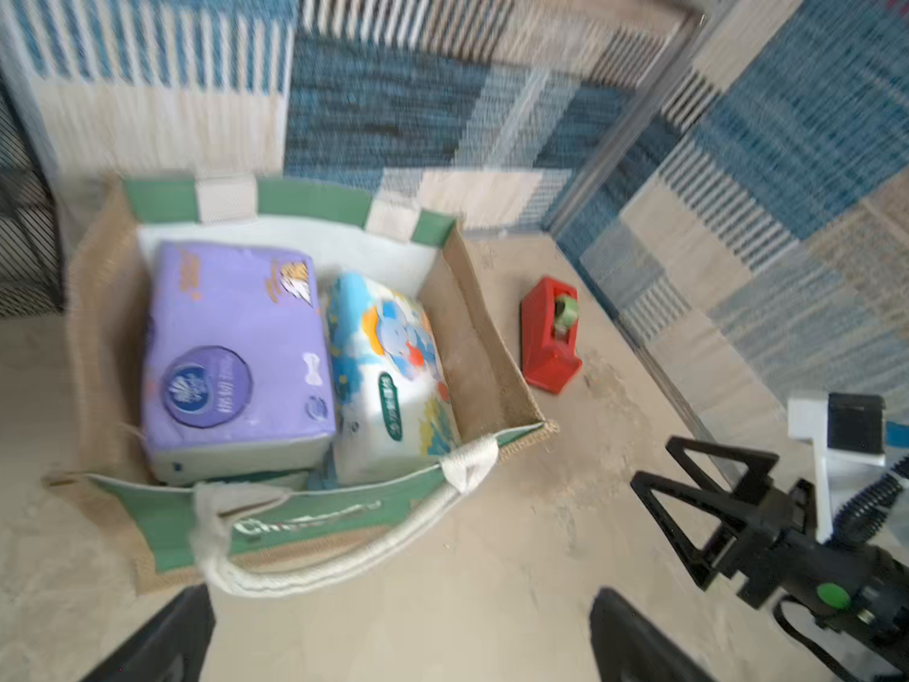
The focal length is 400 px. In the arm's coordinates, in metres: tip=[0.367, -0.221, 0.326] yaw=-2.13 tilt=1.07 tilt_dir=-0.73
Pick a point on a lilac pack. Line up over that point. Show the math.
Lilac pack: pixel (233, 355)
Where the gripper would land: (295, 614)
Offset right in the picture ≈ -0.069 m
Offset up in the picture ≈ 0.120 m
Picture right, in the arm's axes = (cos(yaw), sin(yaw)) = (cos(-2.13), sin(-2.13)) = (-0.531, -0.848)
Picture up, in the arm's axes = (-sin(yaw), cos(yaw)) = (0.848, -0.531)
Move = offset right * picture right + offset up * picture up = -0.069 * (-0.531, -0.848) + 0.120 * (0.848, -0.531) = (0.138, -0.005) m
New position = tip + move = (0.367, -0.221) + (0.138, -0.005) = (0.505, -0.226) m
Length of the move = sqrt(0.138^2 + (-0.005)^2) = 0.138 m
Lined up already (within 0.02 m)? 0.138 >= 0.02, so no
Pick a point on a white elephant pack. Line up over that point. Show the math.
White elephant pack: pixel (390, 367)
Where the gripper would land: (295, 614)
Offset right in the picture ≈ 0.034 m
Offset up in the picture ≈ 0.142 m
Picture right, in the arm's axes = (cos(yaw), sin(yaw)) = (cos(-2.13), sin(-2.13)) = (-0.531, -0.848)
Picture up, in the arm's axes = (-sin(yaw), cos(yaw)) = (0.848, -0.531)
Move = offset right * picture right + offset up * picture up = 0.034 * (-0.531, -0.848) + 0.142 * (0.848, -0.531) = (0.102, -0.104) m
New position = tip + move = (0.367, -0.221) + (0.102, -0.104) = (0.469, -0.325) m
Length of the move = sqrt(0.102^2 + (-0.104)^2) = 0.146 m
Lined up already (within 0.02 m)? 0.146 >= 0.02, so no
